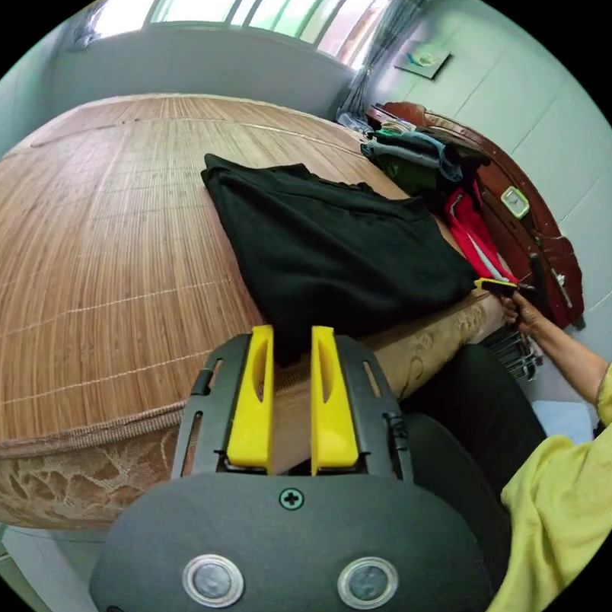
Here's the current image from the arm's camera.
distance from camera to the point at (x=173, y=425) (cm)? 12.4 cm
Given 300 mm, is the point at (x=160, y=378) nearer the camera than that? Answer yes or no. yes
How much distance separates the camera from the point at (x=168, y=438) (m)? 0.119 m
